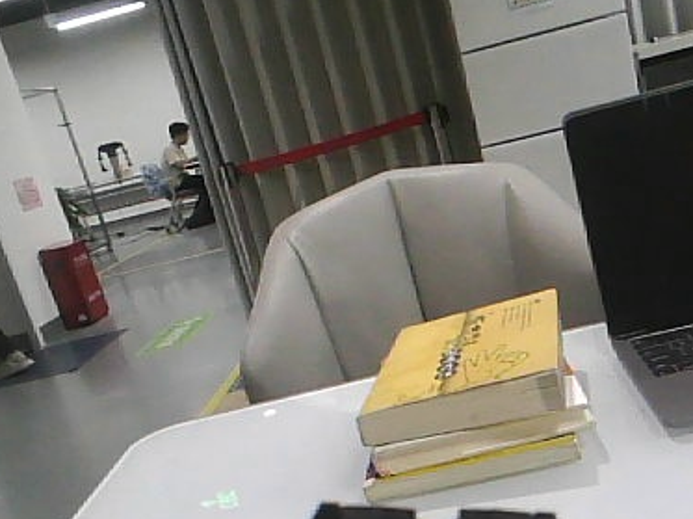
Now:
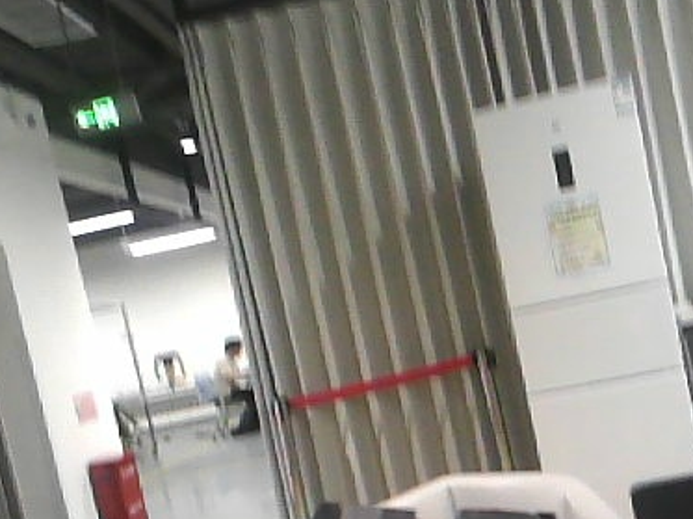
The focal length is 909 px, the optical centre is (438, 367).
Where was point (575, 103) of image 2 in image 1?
out of view
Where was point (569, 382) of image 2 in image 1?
[522, 133]
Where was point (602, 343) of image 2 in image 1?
[557, 86]
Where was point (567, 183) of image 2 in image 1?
out of view
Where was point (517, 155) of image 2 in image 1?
out of view
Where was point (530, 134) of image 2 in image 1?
out of view
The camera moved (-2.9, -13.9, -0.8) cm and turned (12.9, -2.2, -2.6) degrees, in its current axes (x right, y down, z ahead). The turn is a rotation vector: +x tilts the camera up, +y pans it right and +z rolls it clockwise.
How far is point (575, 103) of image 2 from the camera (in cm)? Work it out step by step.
In image 1: out of view, so can't triangulate
Estimated depth ≈ 332.6 cm
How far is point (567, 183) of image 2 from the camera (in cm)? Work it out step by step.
In image 1: out of view, so can't triangulate
Estimated depth ≈ 336.7 cm
